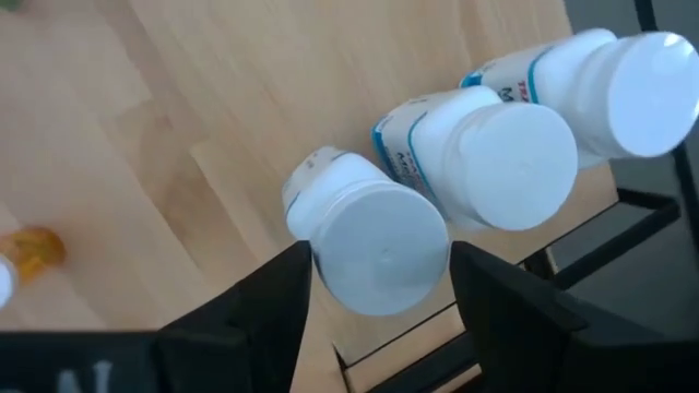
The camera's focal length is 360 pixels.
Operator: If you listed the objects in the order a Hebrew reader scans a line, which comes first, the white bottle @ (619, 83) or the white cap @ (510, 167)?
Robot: The white bottle.
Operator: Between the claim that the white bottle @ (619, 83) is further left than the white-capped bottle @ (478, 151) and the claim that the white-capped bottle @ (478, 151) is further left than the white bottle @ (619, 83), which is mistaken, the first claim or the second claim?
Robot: The first claim.
